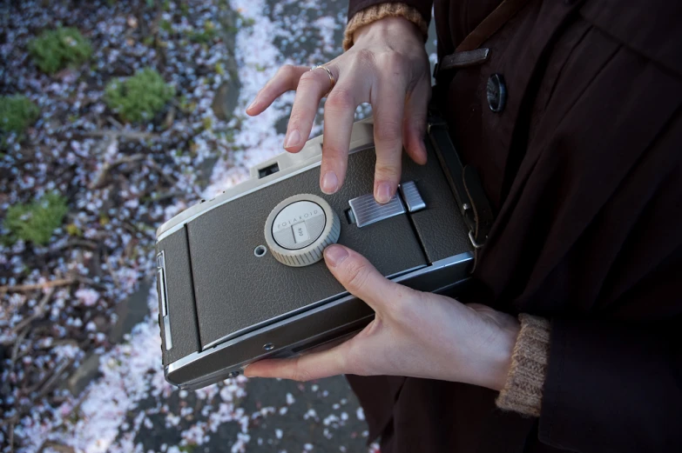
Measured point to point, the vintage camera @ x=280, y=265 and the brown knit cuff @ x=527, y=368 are 18 cm apart.
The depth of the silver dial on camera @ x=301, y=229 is 43 cm.
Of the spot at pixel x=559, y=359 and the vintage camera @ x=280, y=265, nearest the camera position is the spot at pixel x=559, y=359.
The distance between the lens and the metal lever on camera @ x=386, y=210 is 44 cm.
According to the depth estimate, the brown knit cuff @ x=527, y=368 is 39 cm from the camera.
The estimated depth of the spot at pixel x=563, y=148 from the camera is 33 cm.
